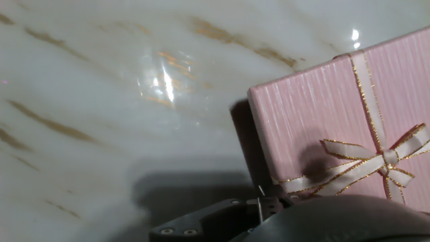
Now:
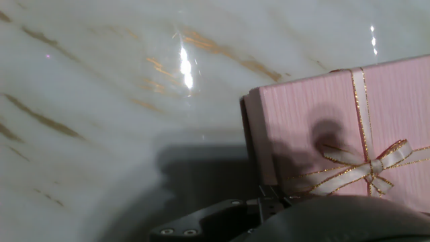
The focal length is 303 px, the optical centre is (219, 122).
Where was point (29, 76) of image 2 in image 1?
[34, 79]
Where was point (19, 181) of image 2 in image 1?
[28, 194]
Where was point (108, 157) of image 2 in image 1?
[124, 160]
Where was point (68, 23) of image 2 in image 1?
[73, 21]
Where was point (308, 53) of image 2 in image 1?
[320, 37]
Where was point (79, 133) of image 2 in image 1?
[91, 136]
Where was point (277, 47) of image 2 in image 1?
[288, 33]
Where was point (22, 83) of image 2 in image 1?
[27, 86]
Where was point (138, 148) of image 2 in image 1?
[154, 147]
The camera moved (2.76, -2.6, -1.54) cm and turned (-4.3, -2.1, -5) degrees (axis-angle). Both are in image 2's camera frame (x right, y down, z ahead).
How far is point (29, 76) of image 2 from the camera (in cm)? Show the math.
Match in image 1: (34, 79)
Lens distortion: small
Corrected for the turn = (34, 79) rotated by (4.3, 2.1, 5) degrees = (52, 41)
Shift in y = 41 - 76 = -35 px
Pixels from centre = 41 - 122 = -81 px
Depth = (focal length * move down - pixels from centre * move ahead) / shift = (303 * (-2.6) - (-81) * (-1.54)) / (-35) = (-787.8 - 124.74) / (-35) = -912.54 / (-35) = 26.1 cm
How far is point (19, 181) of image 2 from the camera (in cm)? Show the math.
Match in image 1: (28, 194)
Lens distortion: small
Corrected for the turn = (28, 194) rotated by (4.3, 2.1, 5) degrees = (41, 153)
Shift in y = 153 - 181 = -28 px
Pixels from centre = 153 - 122 = 31 px
Depth = (focal length * move down - pixels from centre * move ahead) / shift = (303 * (-2.6) - 31 * (-1.54)) / (-28) = (-787.8 - (-47.74)) / (-28) = -740.06 / (-28) = 26.4 cm
